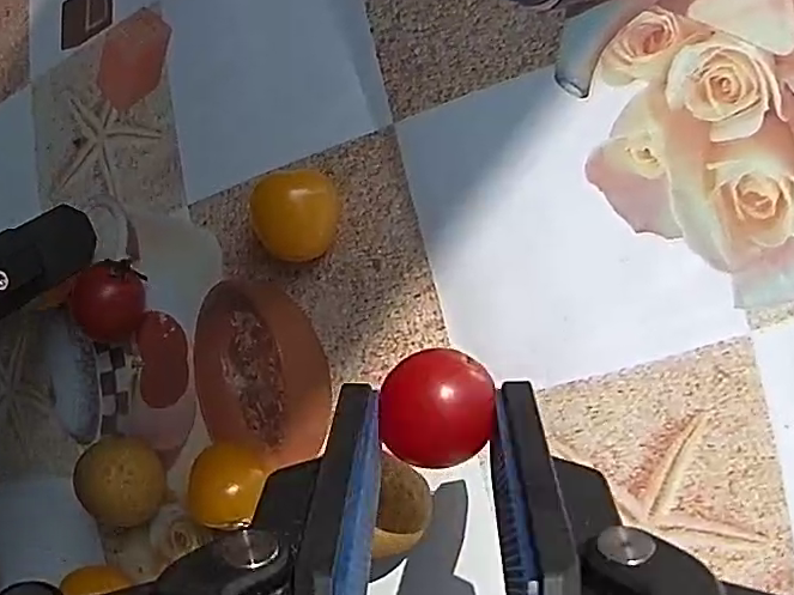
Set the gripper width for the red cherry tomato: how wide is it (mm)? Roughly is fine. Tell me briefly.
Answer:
About 18 millimetres, judging by the image.
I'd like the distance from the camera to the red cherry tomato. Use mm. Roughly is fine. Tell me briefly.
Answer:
Depth: 110 millimetres.
